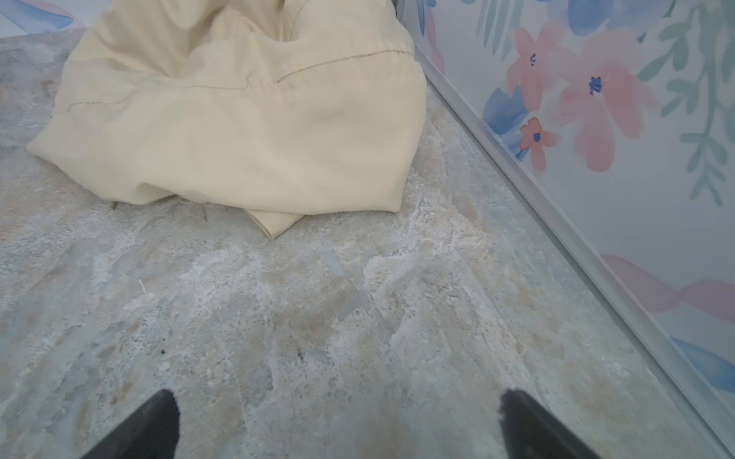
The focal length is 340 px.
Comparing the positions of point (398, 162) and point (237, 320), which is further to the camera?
point (398, 162)

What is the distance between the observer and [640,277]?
0.284 m

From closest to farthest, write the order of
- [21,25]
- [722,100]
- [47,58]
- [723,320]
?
[722,100]
[723,320]
[47,58]
[21,25]

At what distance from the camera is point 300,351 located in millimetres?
198

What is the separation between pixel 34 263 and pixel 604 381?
35.7 centimetres

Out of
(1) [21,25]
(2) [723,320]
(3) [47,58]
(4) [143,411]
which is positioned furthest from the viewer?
(1) [21,25]

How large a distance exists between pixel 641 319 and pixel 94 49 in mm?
456

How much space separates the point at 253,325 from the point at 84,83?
215 mm

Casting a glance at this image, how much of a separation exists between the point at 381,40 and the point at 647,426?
0.861 ft

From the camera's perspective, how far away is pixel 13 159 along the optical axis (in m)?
0.251

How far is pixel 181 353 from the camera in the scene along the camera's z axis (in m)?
0.190

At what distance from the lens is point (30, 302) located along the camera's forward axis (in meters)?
0.194

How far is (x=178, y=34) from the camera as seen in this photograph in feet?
0.817

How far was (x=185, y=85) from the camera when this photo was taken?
0.221 metres

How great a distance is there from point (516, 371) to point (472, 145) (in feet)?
0.587

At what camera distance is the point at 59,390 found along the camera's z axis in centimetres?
17.3

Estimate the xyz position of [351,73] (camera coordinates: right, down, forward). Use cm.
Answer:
(-1.2, -9.8, 22.2)

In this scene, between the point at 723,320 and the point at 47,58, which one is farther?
the point at 47,58

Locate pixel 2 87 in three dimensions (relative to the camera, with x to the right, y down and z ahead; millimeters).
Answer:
(-351, -129, 296)

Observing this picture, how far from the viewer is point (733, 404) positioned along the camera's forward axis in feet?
0.787

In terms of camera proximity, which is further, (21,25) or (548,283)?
(21,25)

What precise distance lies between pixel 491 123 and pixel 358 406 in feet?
1.074

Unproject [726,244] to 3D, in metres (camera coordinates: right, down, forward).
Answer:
(0.220, 0.008, 0.228)
